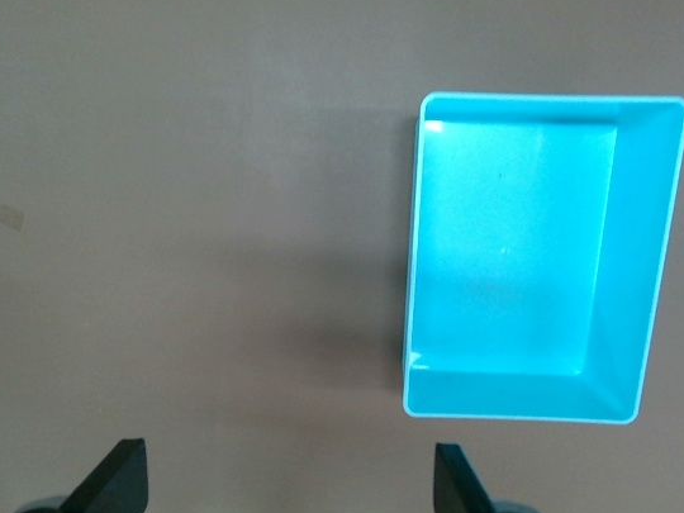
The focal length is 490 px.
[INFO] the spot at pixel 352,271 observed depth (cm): 58
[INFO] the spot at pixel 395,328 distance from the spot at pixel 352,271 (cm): 9
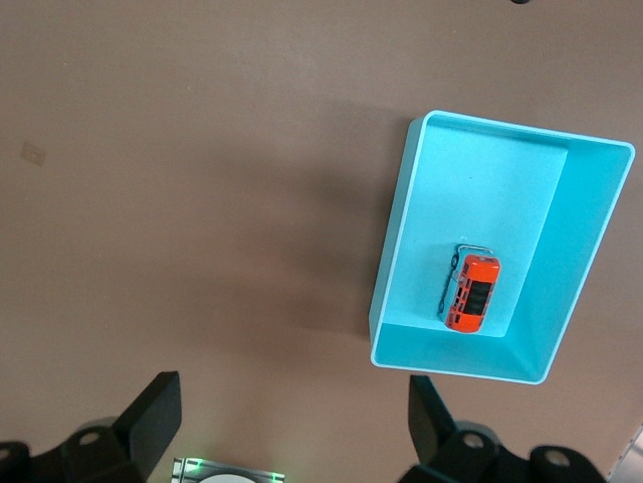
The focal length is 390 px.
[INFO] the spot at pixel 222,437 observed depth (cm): 65
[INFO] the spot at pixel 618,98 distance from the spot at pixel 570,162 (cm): 10
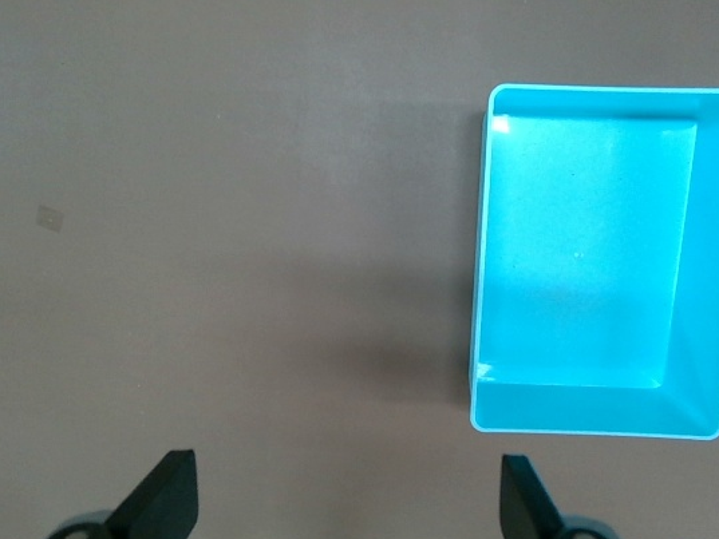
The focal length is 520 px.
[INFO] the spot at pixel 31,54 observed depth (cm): 57
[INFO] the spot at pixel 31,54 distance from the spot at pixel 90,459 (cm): 47
